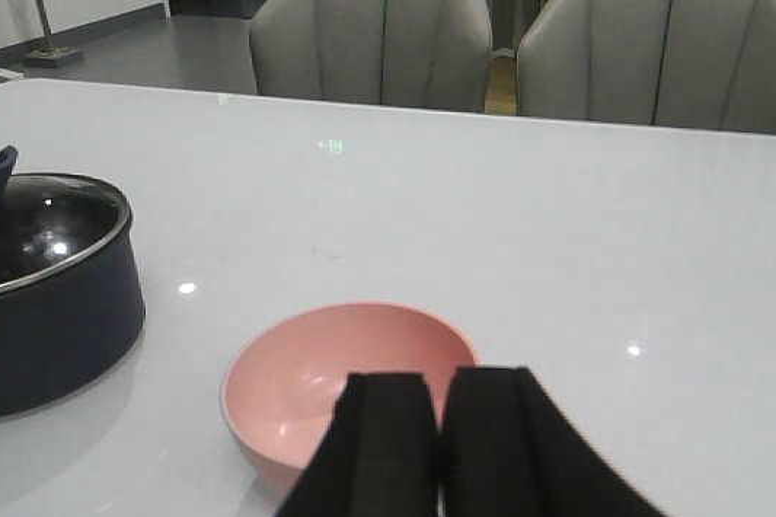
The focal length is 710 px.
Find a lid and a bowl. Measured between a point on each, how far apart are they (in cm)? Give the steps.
Lid: pixel (53, 219), depth ≈ 46.5 cm
Bowl: pixel (283, 383), depth ≈ 40.6 cm
Difference across the image ≈ 18.5 cm
Depth difference = 46.5 − 40.6 = 5.9 cm
Distance = √(difference across the image² + depth difference²) = √(18.5² + 5.9²) = 19.4 cm
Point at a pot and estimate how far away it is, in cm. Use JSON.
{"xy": [53, 309], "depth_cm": 40.7}
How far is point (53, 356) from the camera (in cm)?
41.9
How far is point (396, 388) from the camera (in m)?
0.107
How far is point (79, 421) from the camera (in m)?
0.428
